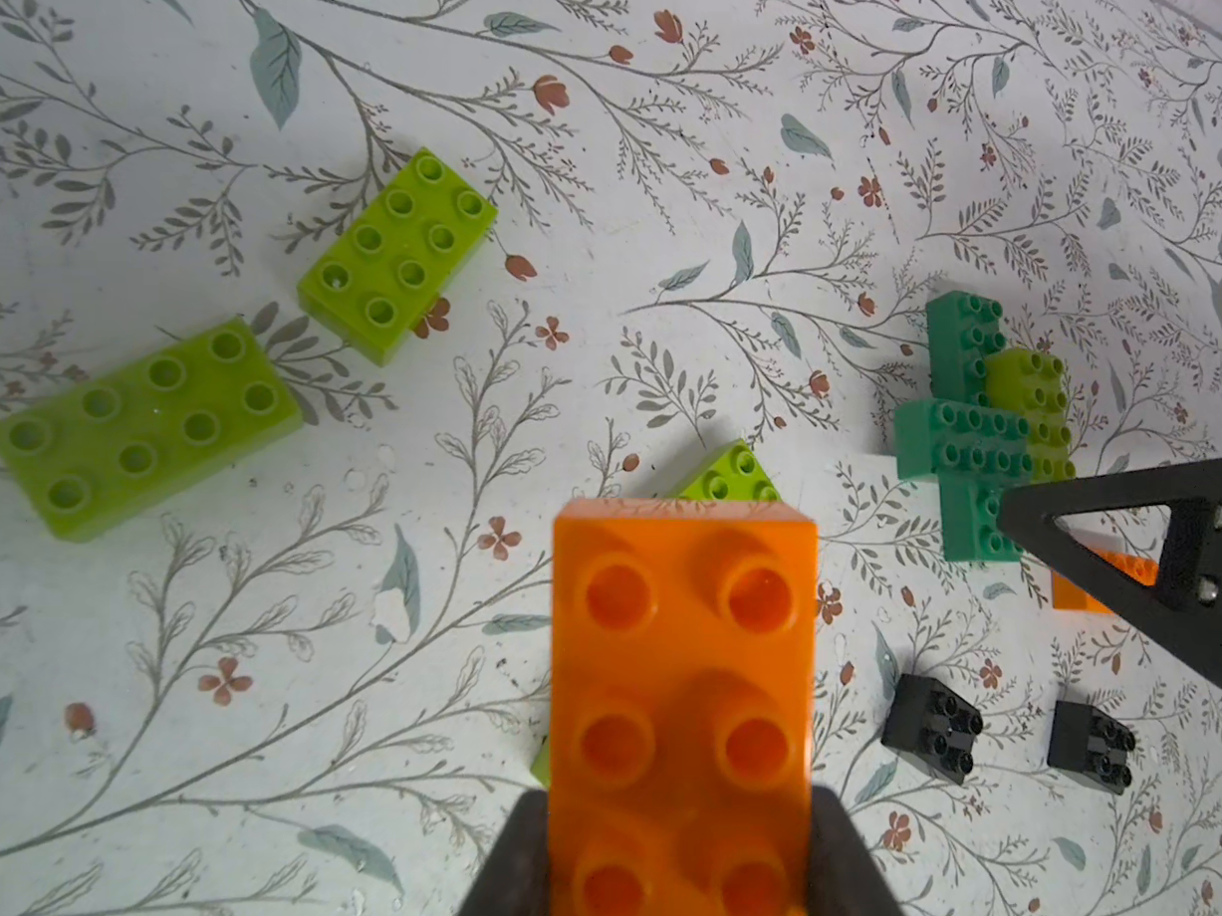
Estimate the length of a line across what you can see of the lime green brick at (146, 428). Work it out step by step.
Real size ~ 3.5 cm
Edges: (117, 372), (179, 490)
Apparent size = sqrt((179 - 117)**2 + (490 - 372)**2) = 133 px
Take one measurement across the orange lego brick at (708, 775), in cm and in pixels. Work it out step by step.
Real size ~ 2.8 cm
Edges: (551, 772), (809, 778)
Apparent size = sqrt((809 - 551)**2 + (778 - 772)**2) = 258 px
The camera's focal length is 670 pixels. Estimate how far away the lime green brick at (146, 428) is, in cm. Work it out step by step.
Depth = focal length * real size / apparent size = 670 * 3.5 / 133 = 17.6 cm
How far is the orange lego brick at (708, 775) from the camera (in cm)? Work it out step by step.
Depth = focal length * real size / apparent size = 670 * 2.8 / 258 = 7.3 cm
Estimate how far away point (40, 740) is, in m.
0.174
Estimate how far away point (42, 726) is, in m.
0.175
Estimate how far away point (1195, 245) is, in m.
0.505
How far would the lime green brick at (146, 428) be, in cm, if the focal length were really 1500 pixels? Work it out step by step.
Depth = focal length * real size / apparent size = 1500 * 3.5 / 133 = 39.5 cm
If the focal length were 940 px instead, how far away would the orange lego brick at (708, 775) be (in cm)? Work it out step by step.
Depth = focal length * real size / apparent size = 940 * 2.8 / 258 = 10.2 cm
